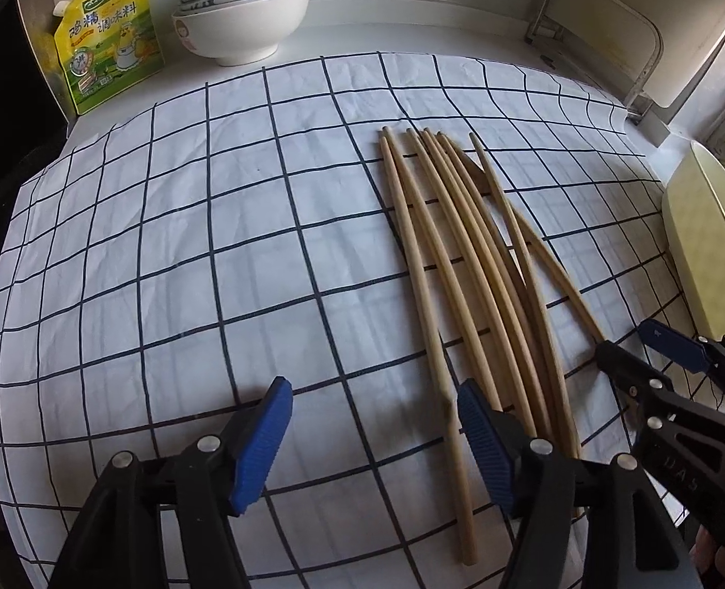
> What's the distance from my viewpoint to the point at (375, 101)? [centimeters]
Roughly 20.7 cm from the viewpoint.
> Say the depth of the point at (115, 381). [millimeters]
The depth is 120 mm.
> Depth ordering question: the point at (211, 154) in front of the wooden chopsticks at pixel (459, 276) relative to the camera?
no
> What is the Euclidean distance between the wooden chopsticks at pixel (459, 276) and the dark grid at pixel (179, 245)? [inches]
5.9 in or so.
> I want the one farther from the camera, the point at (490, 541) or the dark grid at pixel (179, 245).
The dark grid at pixel (179, 245) is deeper.
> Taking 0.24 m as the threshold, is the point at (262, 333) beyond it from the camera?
no
